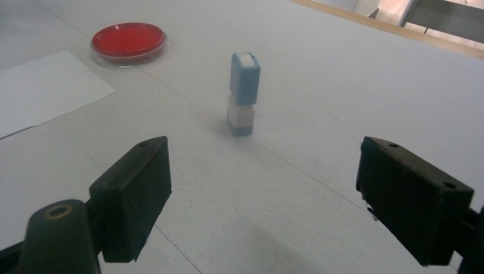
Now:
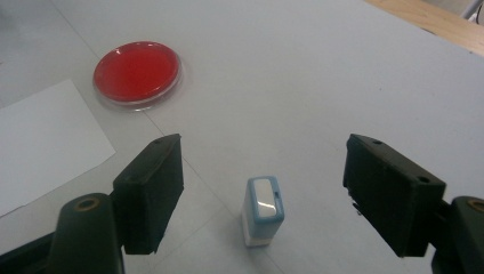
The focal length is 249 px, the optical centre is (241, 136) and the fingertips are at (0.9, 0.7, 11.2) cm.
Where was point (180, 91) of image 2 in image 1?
[166, 55]
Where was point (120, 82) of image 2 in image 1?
[116, 45]
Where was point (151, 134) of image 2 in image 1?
[145, 79]
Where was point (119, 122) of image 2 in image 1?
[116, 73]
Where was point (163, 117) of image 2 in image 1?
[154, 70]
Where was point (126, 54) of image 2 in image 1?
[119, 29]
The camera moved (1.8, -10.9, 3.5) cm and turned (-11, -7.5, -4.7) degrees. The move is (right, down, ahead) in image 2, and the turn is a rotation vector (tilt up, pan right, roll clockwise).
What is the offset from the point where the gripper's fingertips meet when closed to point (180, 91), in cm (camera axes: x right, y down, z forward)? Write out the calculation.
In image 1: (166, 55)
Lens distortion: small
Corrected for the turn = (166, 55) rotated by (11, 7.5, 4.7) degrees = (205, -4)
Parallax in y = -4 − 91 = -95 px
Pixels from centre = -4 − 136 = -140 px
Depth = (focal length × move down − pixels from centre × move ahead) ÷ parallax = (249 × (-10.9) − (-140) × 3.5) ÷ (-95) = (-2714.1 − (-490)) ÷ (-95) = -2224.1 ÷ (-95) = 23.4 cm
Right of the camera = (x − centre x) × depth ÷ focal length = (180 − 241) × 23.4 ÷ 249 = -5.7 cm
Down from the camera = (y − centre y) × depth ÷ focal length = (91 − 136) × 23.4 ÷ 249 = -4.2 cm
From the fingertips = (right, down, depth) − fingertips = (-5.7, -4.2, 23.4) − (0.9, 0.7, 11.2) = (-6.6, -4.9, 12.2) cm
Between the fingers? no
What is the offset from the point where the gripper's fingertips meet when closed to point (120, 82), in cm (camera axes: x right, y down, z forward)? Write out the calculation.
In image 1: (116, 45)
Lens distortion: small
Corrected for the turn = (116, 45) rotated by (11, 7.5, 4.7) degrees = (155, -16)
Parallax in y = -16 − 82 = -98 px
Pixels from centre = -16 − 136 = -152 px
Depth = (focal length × move down − pixels from centre × move ahead) ÷ parallax = (249 × (-10.9) − (-152) × 3.5) ÷ (-98) = (-2714.1 − (-532)) ÷ (-98) = -2182.1 ÷ (-98) = 22.3 cm
Right of the camera = (x − centre x) × depth ÷ focal length = (120 − 241) × 22.3 ÷ 249 = -10.8 cm
Down from the camera = (y − centre y) × depth ÷ focal length = (82 − 136) × 22.3 ÷ 249 = -4.8 cm
From the fingertips = (right, down, depth) − fingertips = (-10.8, -4.8, 22.3) − (0.9, 0.7, 11.2) = (-11.7, -5.5, 11.1) cm
Between the fingers? no
